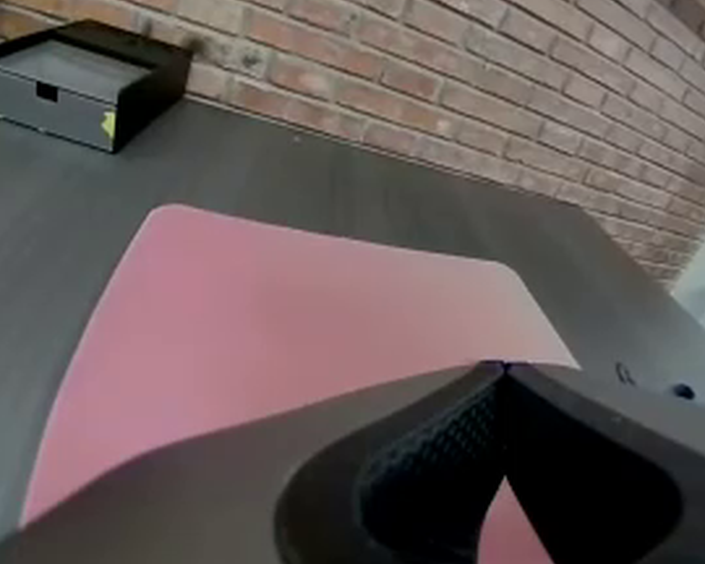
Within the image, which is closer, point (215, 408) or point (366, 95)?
point (215, 408)

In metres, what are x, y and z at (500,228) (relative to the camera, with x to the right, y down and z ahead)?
(0.242, -0.085, 0.626)

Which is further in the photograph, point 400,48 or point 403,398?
point 400,48

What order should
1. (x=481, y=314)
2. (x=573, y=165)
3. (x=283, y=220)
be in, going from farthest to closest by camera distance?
1. (x=573, y=165)
2. (x=283, y=220)
3. (x=481, y=314)

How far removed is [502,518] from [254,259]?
30.7 cm

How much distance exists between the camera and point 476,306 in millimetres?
443

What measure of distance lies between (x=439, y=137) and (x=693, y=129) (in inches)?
28.81

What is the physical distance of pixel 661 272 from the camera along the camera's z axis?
105.9cm

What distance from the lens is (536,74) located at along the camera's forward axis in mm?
640

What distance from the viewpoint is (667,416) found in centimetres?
6.3

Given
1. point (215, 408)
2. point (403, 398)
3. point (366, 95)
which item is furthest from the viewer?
point (366, 95)

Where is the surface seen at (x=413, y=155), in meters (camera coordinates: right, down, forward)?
(0.112, -0.247, 0.749)

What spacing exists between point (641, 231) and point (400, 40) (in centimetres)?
88.0

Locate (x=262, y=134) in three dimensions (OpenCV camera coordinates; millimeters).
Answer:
(-156, -231, 639)

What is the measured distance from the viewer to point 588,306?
499 millimetres

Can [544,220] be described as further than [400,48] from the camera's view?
Yes

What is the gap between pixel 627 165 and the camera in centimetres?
78.5

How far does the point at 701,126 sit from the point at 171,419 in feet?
4.018

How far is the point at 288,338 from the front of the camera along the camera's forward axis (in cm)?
34.8

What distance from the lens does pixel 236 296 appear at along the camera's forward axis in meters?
0.366

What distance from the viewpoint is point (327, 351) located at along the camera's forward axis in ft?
1.144

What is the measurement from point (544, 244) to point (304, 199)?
405 millimetres

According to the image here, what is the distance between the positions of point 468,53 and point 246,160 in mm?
433
